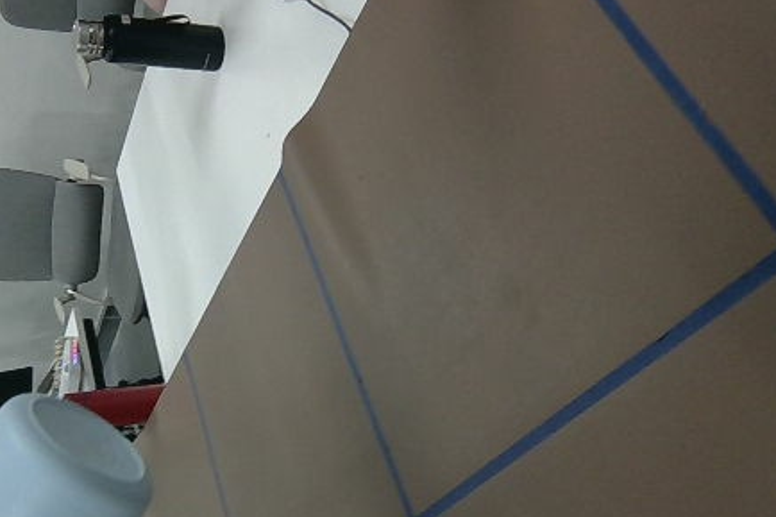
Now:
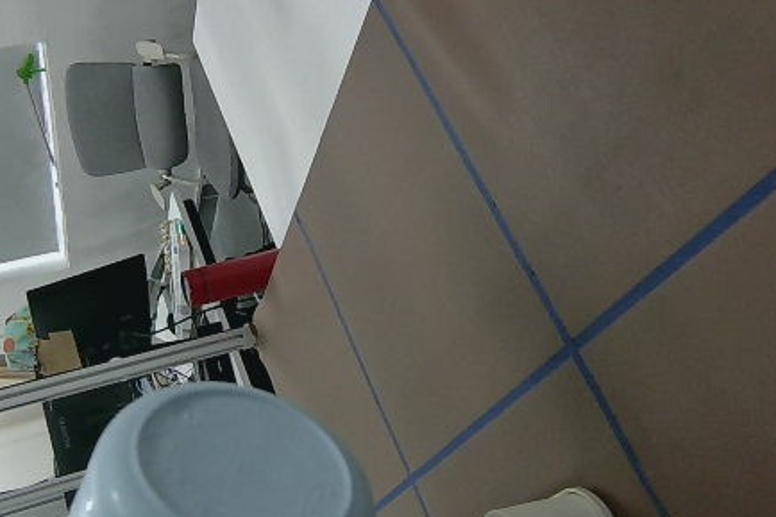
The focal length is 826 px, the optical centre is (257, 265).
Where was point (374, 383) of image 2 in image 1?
out of view
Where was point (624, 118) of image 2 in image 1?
[474, 323]
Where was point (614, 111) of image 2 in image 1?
[466, 315]
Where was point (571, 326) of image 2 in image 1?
[415, 504]
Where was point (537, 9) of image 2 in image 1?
[412, 214]
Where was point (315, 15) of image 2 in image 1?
[231, 171]
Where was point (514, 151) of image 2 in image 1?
[382, 333]
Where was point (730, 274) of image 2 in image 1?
[548, 478]
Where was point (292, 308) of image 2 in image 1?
[169, 446]
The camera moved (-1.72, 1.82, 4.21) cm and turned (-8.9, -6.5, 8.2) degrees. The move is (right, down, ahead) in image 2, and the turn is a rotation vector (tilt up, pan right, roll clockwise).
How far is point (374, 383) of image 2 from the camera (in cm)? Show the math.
Same point in image 1: out of view, so can't triangulate
Estimated depth ≈ 105.4 cm
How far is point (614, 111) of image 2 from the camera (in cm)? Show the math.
Same point in image 1: (466, 315)
Lens distortion: small
With the camera's turn undone = (466, 315) rotated by (8.9, 6.5, -8.2) degrees = (566, 148)
Disparity in x = 566 - 614 = -48 px
Pixels from centre = 566 - 257 = 309 px
Depth = (focal length × move right - pixels from centre × move ahead) / disparity = (826 × (-1.72) - 309 × 4.21) / (-48) = (-1420.72 - 1300.89) / (-48) = -2721.61 / (-48) = 56.7 cm
